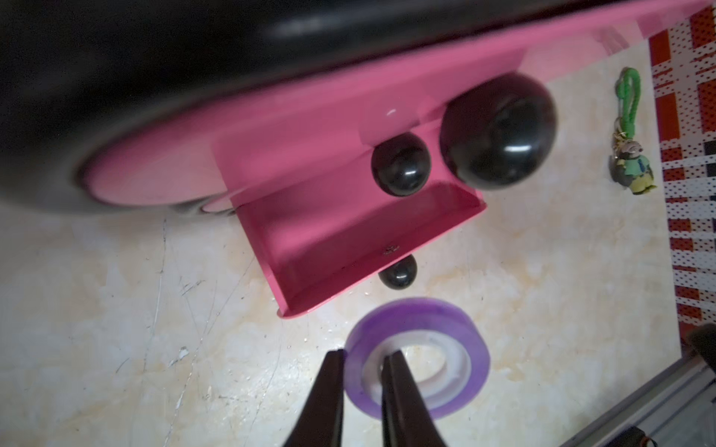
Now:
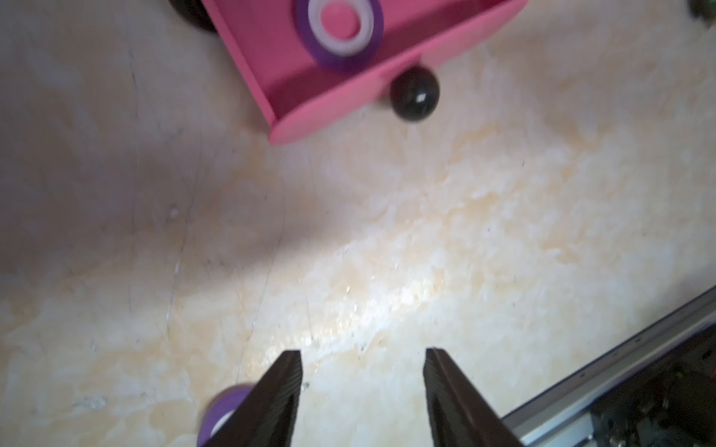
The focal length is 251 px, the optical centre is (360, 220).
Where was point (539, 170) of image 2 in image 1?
[494, 303]
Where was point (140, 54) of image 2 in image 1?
[173, 220]
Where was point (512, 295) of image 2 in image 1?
[469, 411]
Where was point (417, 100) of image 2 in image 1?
[400, 277]
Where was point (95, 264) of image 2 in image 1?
[104, 404]
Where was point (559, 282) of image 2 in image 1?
[508, 397]
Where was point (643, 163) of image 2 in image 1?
[577, 294]
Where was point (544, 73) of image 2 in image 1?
[501, 226]
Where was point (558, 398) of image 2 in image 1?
out of view
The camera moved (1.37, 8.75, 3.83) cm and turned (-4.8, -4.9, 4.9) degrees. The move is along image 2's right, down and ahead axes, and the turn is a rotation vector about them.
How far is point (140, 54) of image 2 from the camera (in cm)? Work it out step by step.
Same point in image 1: (173, 220)
Lens distortion: small, but non-square pixels can throw off triangulation
Depth ≈ 14.8 cm
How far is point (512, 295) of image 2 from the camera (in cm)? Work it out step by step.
Same point in image 1: (469, 411)
Lens distortion: small, but non-square pixels can throw off triangulation
Depth ≈ 21.9 cm
